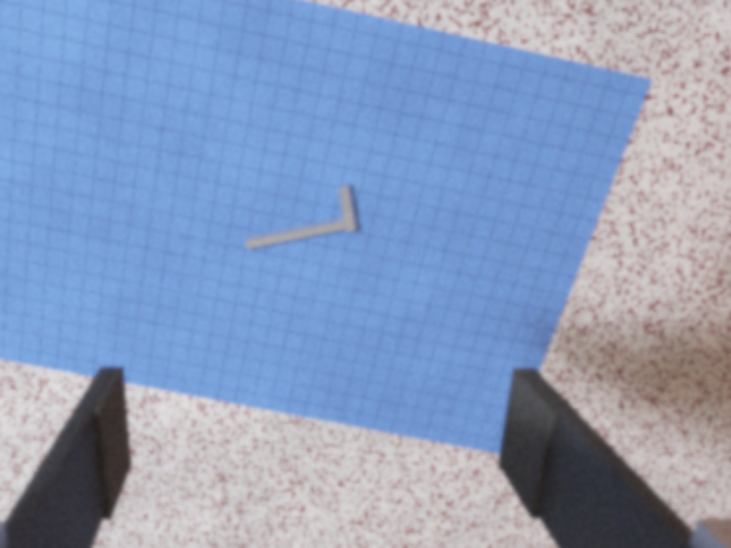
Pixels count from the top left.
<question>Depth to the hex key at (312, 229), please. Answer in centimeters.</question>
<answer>36.6 cm, roughly.</answer>
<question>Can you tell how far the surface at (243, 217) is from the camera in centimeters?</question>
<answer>I'd say 36.6 cm.</answer>
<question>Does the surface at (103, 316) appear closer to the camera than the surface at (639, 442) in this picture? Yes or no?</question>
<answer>yes</answer>
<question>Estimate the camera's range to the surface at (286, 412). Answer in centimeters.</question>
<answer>40.7 cm.</answer>
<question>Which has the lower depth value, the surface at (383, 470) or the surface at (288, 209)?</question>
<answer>The surface at (288, 209), by the look of it.</answer>
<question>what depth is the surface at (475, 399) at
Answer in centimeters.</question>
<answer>42.1 cm.</answer>
